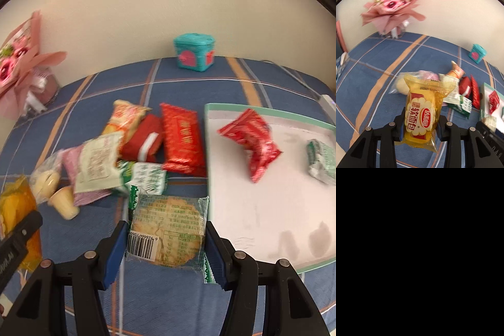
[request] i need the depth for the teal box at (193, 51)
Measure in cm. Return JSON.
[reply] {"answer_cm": 28.1}
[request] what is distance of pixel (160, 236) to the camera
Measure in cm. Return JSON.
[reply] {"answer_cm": 10.1}
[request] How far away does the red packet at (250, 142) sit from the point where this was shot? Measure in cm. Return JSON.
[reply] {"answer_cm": 16.8}
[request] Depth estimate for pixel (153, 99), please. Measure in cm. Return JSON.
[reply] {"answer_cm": 28.4}
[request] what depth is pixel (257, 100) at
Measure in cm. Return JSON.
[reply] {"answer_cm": 25.2}
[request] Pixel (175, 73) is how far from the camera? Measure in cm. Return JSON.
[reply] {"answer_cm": 32.8}
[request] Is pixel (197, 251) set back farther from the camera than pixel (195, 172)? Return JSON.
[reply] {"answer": false}
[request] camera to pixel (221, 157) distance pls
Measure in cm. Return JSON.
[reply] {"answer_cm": 20.7}
